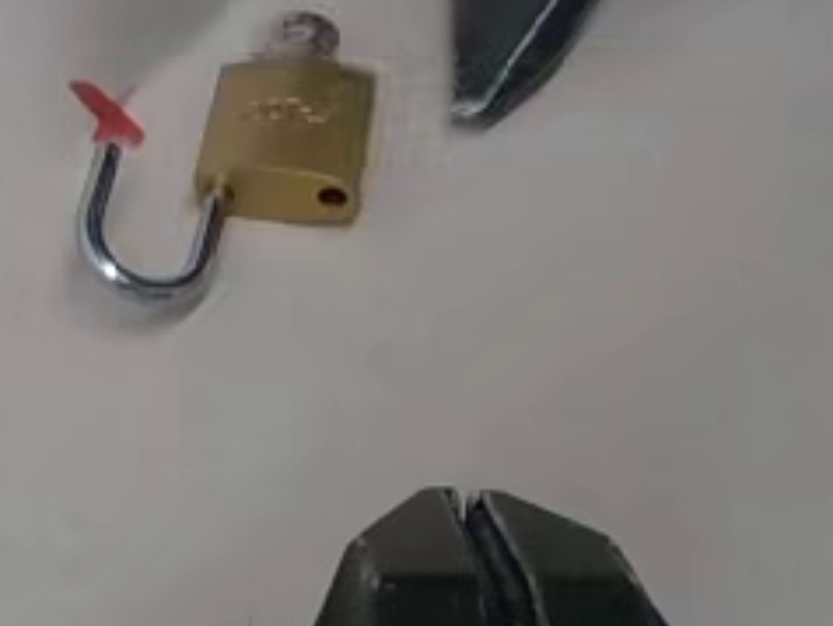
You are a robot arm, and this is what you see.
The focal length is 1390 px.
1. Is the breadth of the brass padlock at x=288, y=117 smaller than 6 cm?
yes
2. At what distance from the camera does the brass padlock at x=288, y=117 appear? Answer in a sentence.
Relative to the camera, the brass padlock at x=288, y=117 sits at a depth of 19.0 cm.
